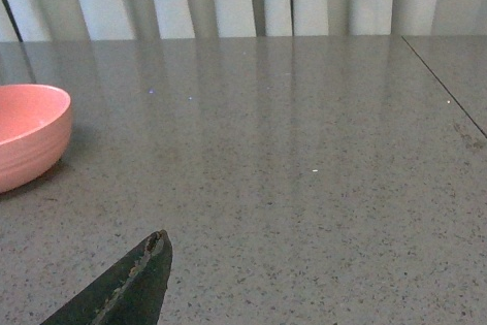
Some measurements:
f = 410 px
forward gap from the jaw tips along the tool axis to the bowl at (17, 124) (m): 0.268
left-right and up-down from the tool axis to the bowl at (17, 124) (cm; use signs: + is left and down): (+26.9, +10.4)
